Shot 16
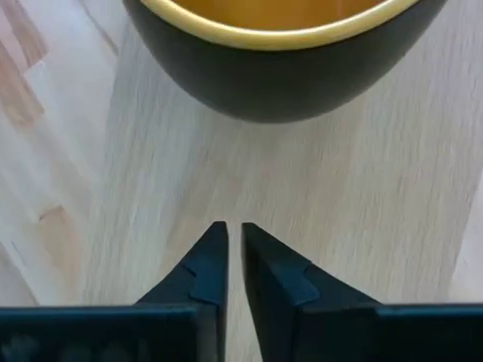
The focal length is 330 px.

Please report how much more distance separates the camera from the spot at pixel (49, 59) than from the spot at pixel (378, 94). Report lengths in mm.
approximately 159 mm

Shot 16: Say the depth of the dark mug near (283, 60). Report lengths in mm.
approximately 68 mm

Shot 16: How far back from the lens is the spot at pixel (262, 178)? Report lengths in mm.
approximately 176 mm

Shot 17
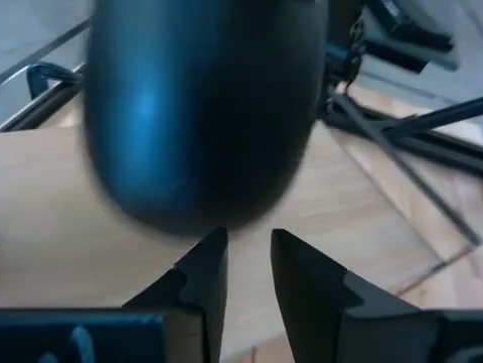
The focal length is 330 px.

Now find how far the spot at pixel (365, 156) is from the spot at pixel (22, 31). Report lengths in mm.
approximately 2410 mm

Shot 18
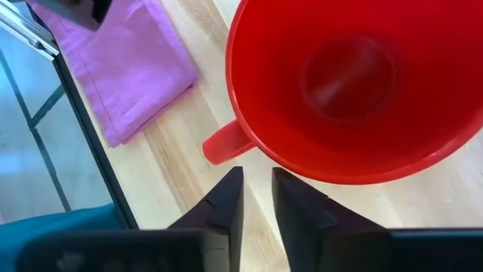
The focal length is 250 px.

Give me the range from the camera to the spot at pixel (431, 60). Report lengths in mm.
approximately 112 mm

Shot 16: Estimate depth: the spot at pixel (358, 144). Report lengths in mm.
approximately 171 mm

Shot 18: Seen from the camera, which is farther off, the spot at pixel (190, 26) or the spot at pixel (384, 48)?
the spot at pixel (190, 26)

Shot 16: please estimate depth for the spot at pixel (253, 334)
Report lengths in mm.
approximately 180 mm

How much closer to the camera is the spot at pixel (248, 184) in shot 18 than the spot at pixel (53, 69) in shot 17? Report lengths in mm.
274 mm

